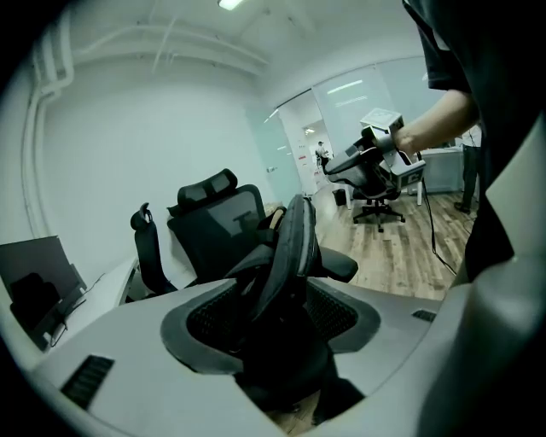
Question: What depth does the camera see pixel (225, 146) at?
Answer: about 189.3 cm

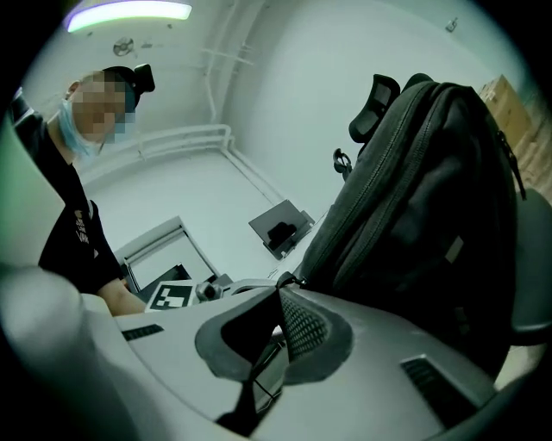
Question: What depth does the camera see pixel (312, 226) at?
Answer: about 167.4 cm

